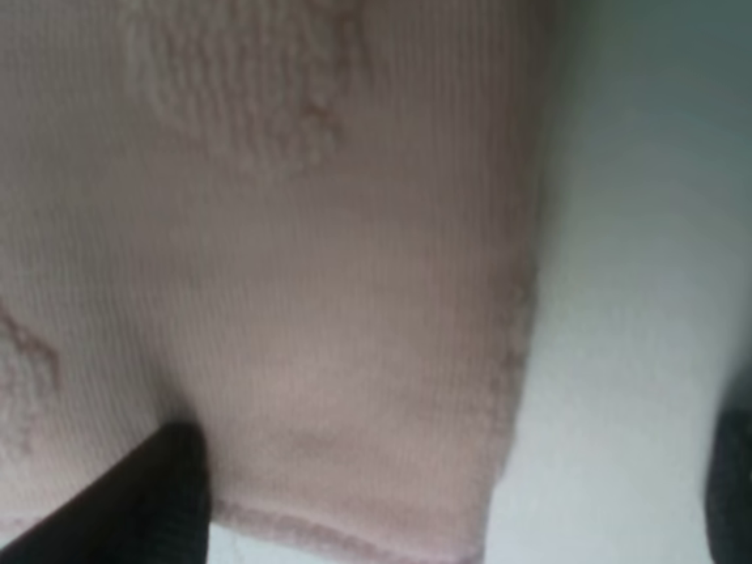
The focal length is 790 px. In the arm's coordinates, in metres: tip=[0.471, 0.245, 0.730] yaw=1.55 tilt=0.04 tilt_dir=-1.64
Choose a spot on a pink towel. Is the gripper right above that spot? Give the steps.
Pink towel: pixel (268, 138)
Where the gripper would land: (447, 448)
Error right in the image ≈ -0.022 m
Error up in the image ≈ 0.052 m
Image right, in the arm's axes = (cos(yaw), sin(yaw)) = (cos(1.55), sin(1.55)) = (0.021, 1.000)
Image up, in the arm's axes = (-sin(yaw), cos(yaw)) = (-1.000, 0.021)
Move = error right · image right + error up · image up = -0.022 · (0.021, 1.000) + 0.052 · (-1.000, 0.021) = (-0.052, -0.021) m
New position = tip + move = (0.471, 0.245) + (-0.052, -0.021) = (0.419, 0.224) m
Distance to move = √((-0.052)² + (-0.021)²) = 0.056 m
Lined up (within 0.02 m)? 0.056 ≥ 0.02, so no
